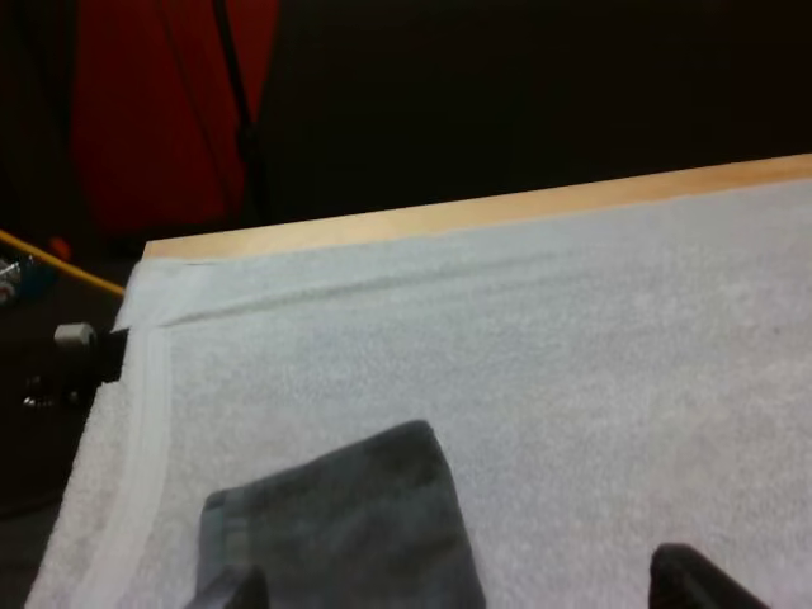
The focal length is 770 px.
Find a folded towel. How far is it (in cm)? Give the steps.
Position in the image: (344, 528)
Endpoints: (202, 514), (461, 514)
Span in the image = 461 - 202 = 259 px
True span ≈ 14.9 cm
Distance from the camera = focal length · true span / span in the image = 770 · 14.9 / 259 = 44.3 cm
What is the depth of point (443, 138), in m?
1.165
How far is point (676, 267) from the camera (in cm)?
64.5
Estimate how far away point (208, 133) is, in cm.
121.8
